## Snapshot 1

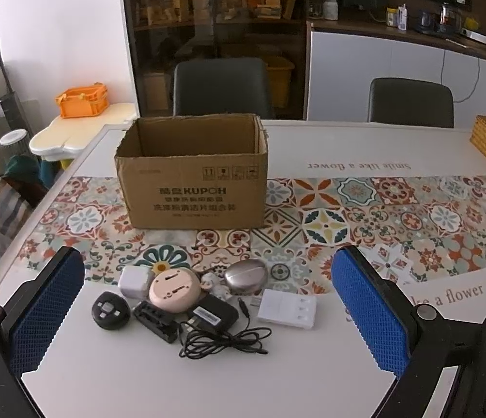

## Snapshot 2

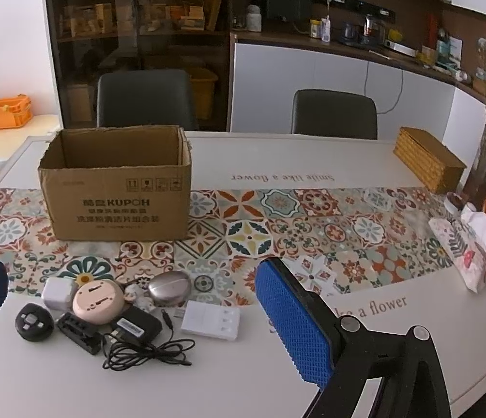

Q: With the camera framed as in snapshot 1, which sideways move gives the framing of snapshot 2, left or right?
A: right
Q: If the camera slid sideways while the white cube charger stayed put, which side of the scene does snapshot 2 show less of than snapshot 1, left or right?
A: left
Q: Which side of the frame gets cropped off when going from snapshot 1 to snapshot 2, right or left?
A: left
